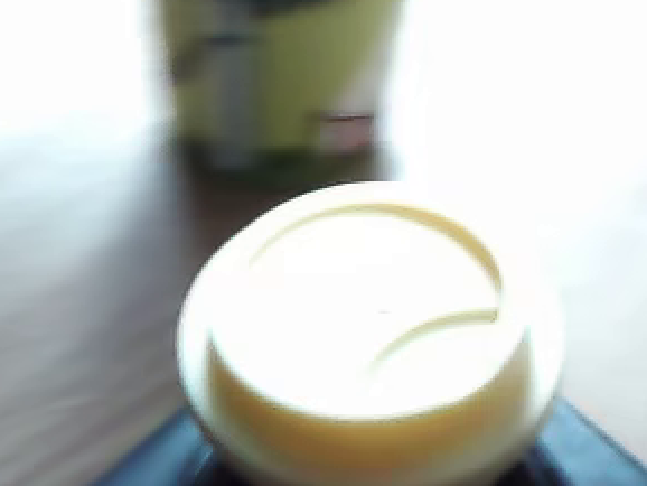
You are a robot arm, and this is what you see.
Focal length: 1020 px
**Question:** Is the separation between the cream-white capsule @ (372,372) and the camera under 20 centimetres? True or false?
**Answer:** true

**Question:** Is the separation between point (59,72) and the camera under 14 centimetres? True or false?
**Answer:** false

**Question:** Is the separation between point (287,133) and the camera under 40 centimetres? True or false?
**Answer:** true

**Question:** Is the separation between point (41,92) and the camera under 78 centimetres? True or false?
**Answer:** true

